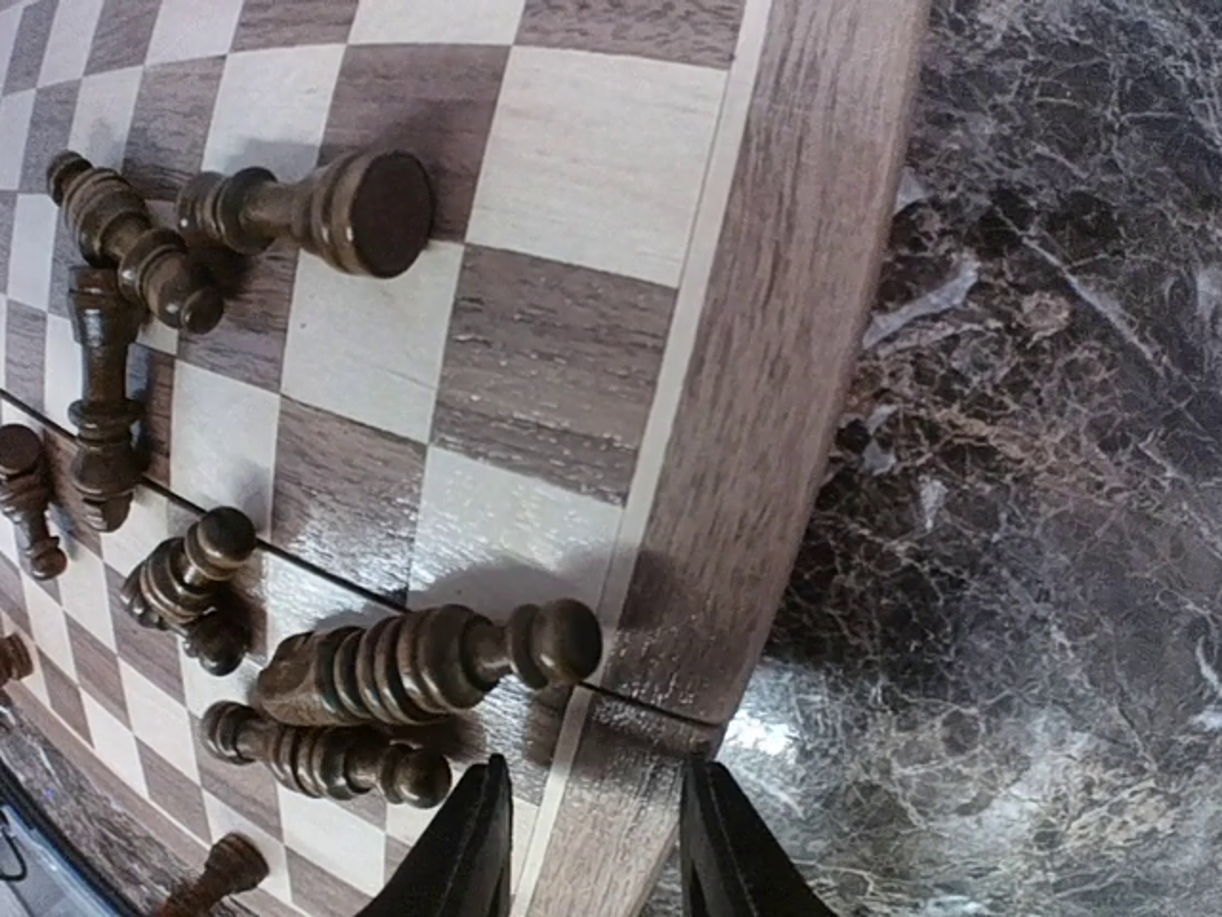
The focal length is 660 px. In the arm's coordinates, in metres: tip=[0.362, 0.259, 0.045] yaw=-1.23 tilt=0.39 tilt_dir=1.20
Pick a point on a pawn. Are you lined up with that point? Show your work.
Pawn: at (358, 214)
Going straight down, the gripper lands at: (602, 774)
Offset right in the image ≈ -0.026 m
Offset up in the image ≈ 0.085 m
Image right, in the arm's axes = (cos(yaw), sin(yaw)) = (cos(-1.23), sin(-1.23)) = (0.334, -0.942)
Image up, in the arm's axes = (-sin(yaw), cos(yaw)) = (0.942, 0.334)
Move = offset right × image right + offset up × image up = -0.026 × (0.334, -0.942) + 0.085 × (0.942, 0.334) = (0.071, 0.053) m
Goal = tip + move = (0.362, 0.259) + (0.071, 0.053) = (0.433, 0.312) m
Length of the move = √(0.071² + 0.053²) = 0.089 m
Lined up (within 0.02 m)? 0.089 ≥ 0.02, so no
